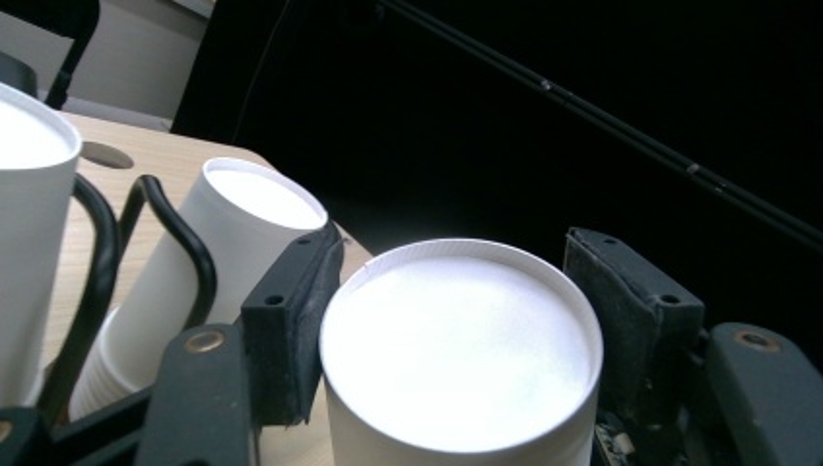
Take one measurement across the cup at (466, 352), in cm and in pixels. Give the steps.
True size ≈ 5.2 cm
Endpoints: (321, 352), (602, 352)
Apparent size = 602 - 321 = 281 px
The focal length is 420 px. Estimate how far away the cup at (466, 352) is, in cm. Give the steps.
Depth = focal length · true size / apparent size = 420 · 5.2 / 281 = 7.8 cm
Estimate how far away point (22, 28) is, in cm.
115.8
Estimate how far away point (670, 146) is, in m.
0.99
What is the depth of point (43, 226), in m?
0.11
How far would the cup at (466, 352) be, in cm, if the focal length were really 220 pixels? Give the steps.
Depth = focal length · true size / apparent size = 220 · 5.2 / 281 = 4.1 cm
